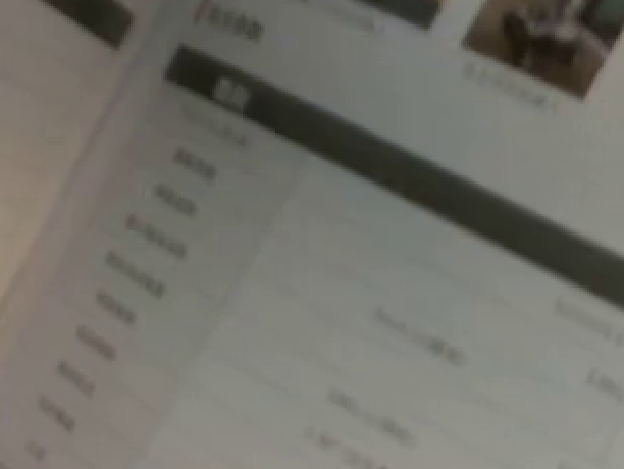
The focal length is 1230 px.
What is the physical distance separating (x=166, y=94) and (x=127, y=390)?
5.9 centimetres

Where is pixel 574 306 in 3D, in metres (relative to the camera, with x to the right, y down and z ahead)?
(0.042, 0.012, 0.197)

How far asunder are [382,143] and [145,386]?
6.2 cm

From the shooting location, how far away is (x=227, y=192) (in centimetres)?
23.0

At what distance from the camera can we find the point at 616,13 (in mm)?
207

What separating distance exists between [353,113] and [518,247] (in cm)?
4.0

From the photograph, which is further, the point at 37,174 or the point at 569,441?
the point at 37,174

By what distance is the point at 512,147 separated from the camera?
0.208 m

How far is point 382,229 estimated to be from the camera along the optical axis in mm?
213

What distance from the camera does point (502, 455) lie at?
0.196 metres

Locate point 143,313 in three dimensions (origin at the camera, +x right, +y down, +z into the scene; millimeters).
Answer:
(-31, 15, 231)

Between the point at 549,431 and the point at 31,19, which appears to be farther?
the point at 31,19

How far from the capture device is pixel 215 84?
0.240m

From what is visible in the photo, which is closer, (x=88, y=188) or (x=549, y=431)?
(x=549, y=431)

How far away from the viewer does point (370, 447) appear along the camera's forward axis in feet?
0.670

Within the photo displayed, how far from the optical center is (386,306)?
20.9 centimetres

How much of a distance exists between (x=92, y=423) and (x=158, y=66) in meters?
0.072

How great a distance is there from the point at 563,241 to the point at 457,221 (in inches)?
0.73

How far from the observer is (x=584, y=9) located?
0.209 meters

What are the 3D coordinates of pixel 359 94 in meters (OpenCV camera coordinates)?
(0.009, -0.025, 0.222)

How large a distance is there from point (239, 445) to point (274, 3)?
84mm
